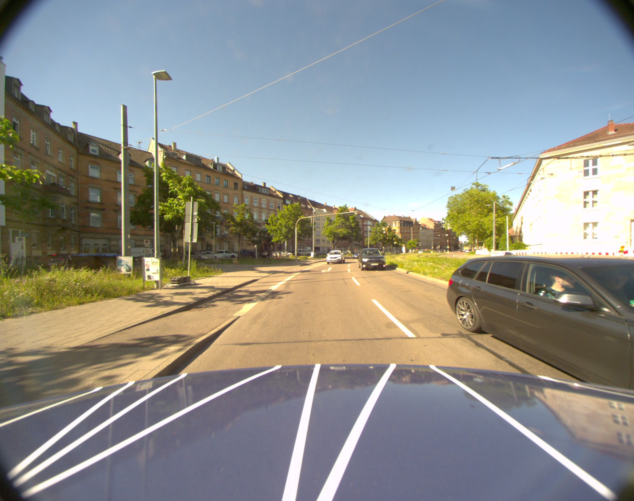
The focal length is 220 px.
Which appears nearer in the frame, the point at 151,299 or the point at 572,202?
the point at 151,299

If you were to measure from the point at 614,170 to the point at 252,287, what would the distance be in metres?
38.2

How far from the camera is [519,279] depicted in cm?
323

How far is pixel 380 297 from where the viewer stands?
25.2 ft

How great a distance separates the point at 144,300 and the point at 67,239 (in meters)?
34.6

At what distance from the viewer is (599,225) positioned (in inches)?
953

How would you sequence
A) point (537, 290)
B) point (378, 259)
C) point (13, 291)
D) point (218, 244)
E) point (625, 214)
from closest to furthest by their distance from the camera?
point (537, 290) → point (13, 291) → point (378, 259) → point (625, 214) → point (218, 244)

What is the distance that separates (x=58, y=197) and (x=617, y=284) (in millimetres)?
41186

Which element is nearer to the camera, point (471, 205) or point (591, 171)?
point (591, 171)

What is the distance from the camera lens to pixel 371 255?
734 inches

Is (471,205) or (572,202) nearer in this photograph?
(572,202)

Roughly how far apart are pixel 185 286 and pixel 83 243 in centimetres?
3599

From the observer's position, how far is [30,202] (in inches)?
508

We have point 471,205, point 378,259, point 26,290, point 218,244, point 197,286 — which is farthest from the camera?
point 471,205

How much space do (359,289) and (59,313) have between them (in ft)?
30.1

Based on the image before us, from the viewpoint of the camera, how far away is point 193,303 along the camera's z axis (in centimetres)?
733

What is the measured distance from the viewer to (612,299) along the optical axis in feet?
9.85

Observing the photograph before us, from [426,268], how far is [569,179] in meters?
27.5

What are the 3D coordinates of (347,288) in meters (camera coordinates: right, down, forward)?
(1.30, 1.54, 9.78)

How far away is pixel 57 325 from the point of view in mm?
4896

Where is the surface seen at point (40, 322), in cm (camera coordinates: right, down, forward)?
(-626, 156, 502)

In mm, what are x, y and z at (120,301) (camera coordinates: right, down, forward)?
(-6289, 1554, 7094)

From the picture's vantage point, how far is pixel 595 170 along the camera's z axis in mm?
26468
